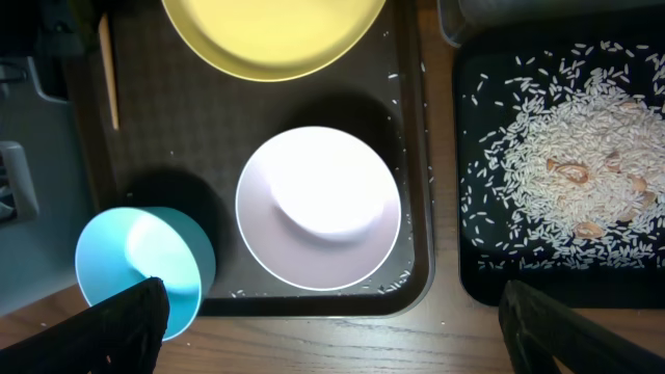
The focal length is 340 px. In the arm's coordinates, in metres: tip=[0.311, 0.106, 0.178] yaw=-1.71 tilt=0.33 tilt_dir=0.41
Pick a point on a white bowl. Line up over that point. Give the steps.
White bowl: pixel (319, 209)
Where the gripper would land: (370, 197)
Gap right in the picture ≈ -0.042 m
Gap up in the picture ≈ -0.013 m
Picture right, in the arm's axes = (cos(yaw), sin(yaw)) = (cos(-1.71), sin(-1.71)) = (-0.139, -0.990)
Picture up, in the arm's axes = (-sin(yaw), cos(yaw)) = (0.990, -0.139)
Move = gap right × picture right + gap up × picture up = -0.042 × (-0.139, -0.990) + (-0.013) × (0.990, -0.139) = (-0.007, 0.043) m
New position = tip + move = (0.311, 0.106) + (-0.007, 0.043) = (0.304, 0.149) m
Length of the move = √((-0.007)² + 0.043²) = 0.044 m
Lined up before the move (within 0.02 m)? 0.044 ≥ 0.02, so no
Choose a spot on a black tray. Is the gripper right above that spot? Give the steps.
Black tray: pixel (200, 114)
Where the gripper would land: (370, 197)
Gap right in the picture ≈ -0.148 m
Gap up in the picture ≈ 0.065 m
Picture right, in the arm's axes = (cos(yaw), sin(yaw)) = (cos(-1.71), sin(-1.71)) = (-0.139, -0.990)
Picture up, in the arm's axes = (-sin(yaw), cos(yaw)) = (0.990, -0.139)
Move = gap right × picture right + gap up × picture up = -0.148 × (-0.139, -0.990) + 0.065 × (0.990, -0.139) = (0.085, 0.137) m
New position = tip + move = (0.311, 0.106) + (0.085, 0.137) = (0.396, 0.243) m
Length of the move = √(0.085² + 0.137²) = 0.161 m
Lined up (within 0.02 m)? 0.161 ≥ 0.02, so no
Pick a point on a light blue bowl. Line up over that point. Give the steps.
Light blue bowl: pixel (107, 275)
Where the gripper would land: (370, 197)
Gap right in the picture ≈ -0.238 m
Gap up in the picture ≈ -0.082 m
Picture right, in the arm's axes = (cos(yaw), sin(yaw)) = (cos(-1.71), sin(-1.71)) = (-0.139, -0.990)
Picture up, in the arm's axes = (-sin(yaw), cos(yaw)) = (0.990, -0.139)
Move = gap right × picture right + gap up × picture up = -0.238 × (-0.139, -0.990) + (-0.082) × (0.990, -0.139) = (-0.048, 0.247) m
New position = tip + move = (0.311, 0.106) + (-0.048, 0.247) = (0.263, 0.353) m
Length of the move = √((-0.048)² + 0.247²) = 0.252 m
Lined up before the move (within 0.02 m)? 0.252 ≥ 0.02, so no
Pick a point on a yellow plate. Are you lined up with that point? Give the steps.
Yellow plate: pixel (268, 41)
Where the gripper would land: (370, 197)
Gap right in the picture ≈ -0.083 m
Gap up in the picture ≈ 0.122 m
Picture right, in the arm's axes = (cos(yaw), sin(yaw)) = (cos(-1.71), sin(-1.71)) = (-0.139, -0.990)
Picture up, in the arm's axes = (-sin(yaw), cos(yaw)) = (0.990, -0.139)
Move = gap right × picture right + gap up × picture up = -0.083 × (-0.139, -0.990) + 0.122 × (0.990, -0.139) = (0.132, 0.065) m
New position = tip + move = (0.311, 0.106) + (0.132, 0.065) = (0.443, 0.171) m
Length of the move = √(0.132² + 0.065²) = 0.147 m
Lined up (within 0.02 m)? 0.147 ≥ 0.02, so no
